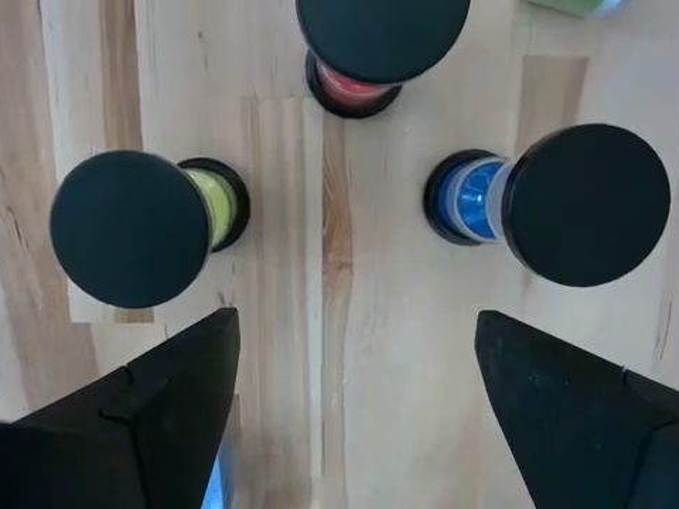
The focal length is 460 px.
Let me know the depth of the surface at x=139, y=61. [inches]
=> ~8.4 inches
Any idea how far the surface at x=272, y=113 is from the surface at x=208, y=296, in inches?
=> ~3.8 inches
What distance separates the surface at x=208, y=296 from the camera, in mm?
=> ~234 millimetres
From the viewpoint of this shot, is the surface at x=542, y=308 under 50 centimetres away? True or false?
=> true
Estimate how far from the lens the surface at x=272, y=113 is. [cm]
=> ~22.0 centimetres
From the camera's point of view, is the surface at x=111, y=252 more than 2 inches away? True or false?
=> true
